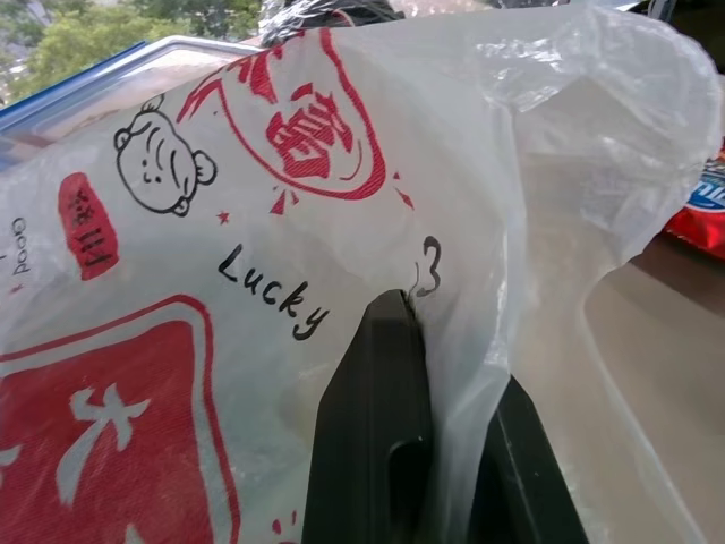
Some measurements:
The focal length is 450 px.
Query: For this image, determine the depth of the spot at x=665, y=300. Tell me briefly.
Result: That's 22.7 cm.
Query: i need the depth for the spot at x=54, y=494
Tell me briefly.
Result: That's 11.0 cm.
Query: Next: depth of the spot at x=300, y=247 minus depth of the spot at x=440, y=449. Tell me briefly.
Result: Close to 6.1 cm.
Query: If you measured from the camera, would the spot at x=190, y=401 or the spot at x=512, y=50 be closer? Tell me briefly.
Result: The spot at x=512, y=50 is closest.
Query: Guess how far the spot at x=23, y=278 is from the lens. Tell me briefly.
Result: 14.8 cm from the camera.
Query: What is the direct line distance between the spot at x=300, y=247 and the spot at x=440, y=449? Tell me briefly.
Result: About 7.4 cm apart.
